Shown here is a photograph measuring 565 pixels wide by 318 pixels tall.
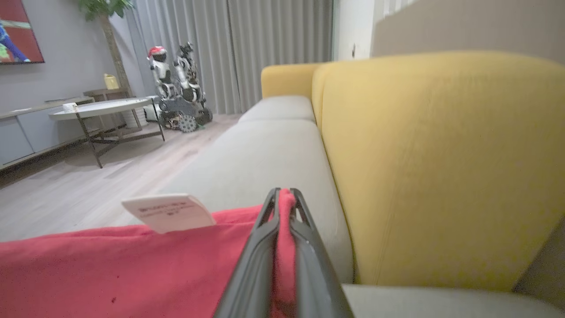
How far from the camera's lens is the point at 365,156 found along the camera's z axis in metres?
0.392

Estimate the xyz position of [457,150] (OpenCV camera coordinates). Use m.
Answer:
(0.241, -0.036, 0.295)

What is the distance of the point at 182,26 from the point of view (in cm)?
303.1

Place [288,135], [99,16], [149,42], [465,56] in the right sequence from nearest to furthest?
[465,56] → [288,135] → [99,16] → [149,42]

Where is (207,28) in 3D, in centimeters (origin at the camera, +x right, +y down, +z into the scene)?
(-106.8, -209.4, 301.5)

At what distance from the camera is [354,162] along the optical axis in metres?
0.456

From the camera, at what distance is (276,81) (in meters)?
2.488

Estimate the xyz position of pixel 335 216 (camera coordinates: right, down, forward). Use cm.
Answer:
(13.3, 10.0, 54.9)

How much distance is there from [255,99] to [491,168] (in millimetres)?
3423

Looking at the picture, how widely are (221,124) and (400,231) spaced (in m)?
2.836

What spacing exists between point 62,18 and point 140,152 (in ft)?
5.383

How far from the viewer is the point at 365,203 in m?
0.401

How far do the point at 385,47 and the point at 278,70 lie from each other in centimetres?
153.5

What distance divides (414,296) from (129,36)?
13.975 ft

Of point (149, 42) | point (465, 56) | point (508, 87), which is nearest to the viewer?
point (508, 87)

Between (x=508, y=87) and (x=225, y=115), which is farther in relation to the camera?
(x=225, y=115)

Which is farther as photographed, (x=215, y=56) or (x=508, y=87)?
(x=215, y=56)

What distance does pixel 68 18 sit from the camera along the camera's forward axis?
2123mm

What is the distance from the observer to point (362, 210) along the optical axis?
41.4 cm

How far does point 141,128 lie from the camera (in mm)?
2771

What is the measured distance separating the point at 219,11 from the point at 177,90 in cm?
122.4

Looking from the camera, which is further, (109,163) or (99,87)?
(99,87)

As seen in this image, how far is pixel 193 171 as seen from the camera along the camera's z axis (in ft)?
2.444
